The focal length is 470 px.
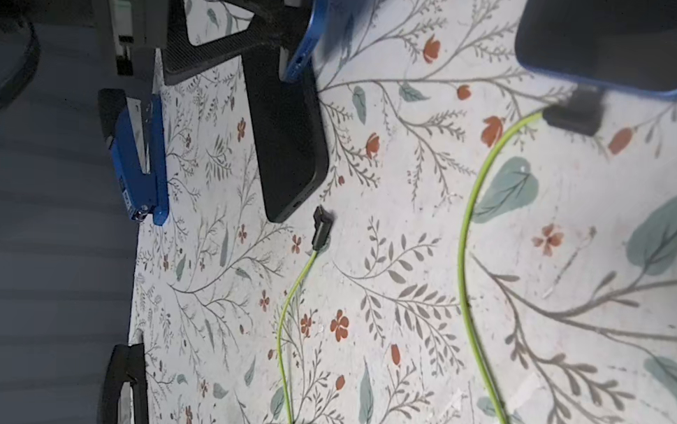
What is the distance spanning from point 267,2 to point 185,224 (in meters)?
0.261

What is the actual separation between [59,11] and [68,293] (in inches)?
20.27

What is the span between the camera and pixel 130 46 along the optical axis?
0.231 meters

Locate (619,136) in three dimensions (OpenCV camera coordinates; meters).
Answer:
(0.091, -0.022, 0.146)

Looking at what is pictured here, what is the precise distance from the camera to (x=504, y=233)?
17.7cm

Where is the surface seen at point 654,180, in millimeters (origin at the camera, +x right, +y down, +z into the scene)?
(97, -9, 135)

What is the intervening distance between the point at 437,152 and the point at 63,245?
57.5 cm

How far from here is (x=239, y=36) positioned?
0.919 ft

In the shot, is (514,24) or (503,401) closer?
(503,401)

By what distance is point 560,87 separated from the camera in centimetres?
16.7

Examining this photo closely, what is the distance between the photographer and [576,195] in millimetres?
155

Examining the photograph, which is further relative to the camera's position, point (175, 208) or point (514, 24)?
point (175, 208)

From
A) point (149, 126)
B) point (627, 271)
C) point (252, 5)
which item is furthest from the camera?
point (149, 126)

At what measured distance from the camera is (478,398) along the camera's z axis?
17.6 centimetres

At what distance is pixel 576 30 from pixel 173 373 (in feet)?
1.481

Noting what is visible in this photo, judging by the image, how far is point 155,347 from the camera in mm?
532

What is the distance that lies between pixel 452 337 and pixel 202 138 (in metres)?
0.345

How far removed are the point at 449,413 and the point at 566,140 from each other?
0.111 meters

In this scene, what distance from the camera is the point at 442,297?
19.9 centimetres

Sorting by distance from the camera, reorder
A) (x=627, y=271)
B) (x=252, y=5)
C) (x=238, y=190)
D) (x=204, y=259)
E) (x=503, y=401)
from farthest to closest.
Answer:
(x=204, y=259) > (x=238, y=190) > (x=252, y=5) > (x=503, y=401) > (x=627, y=271)

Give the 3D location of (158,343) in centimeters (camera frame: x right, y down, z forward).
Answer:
(-19.2, 13.7, 52.7)

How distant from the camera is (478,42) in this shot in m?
0.201

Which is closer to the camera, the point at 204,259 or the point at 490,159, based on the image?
the point at 490,159
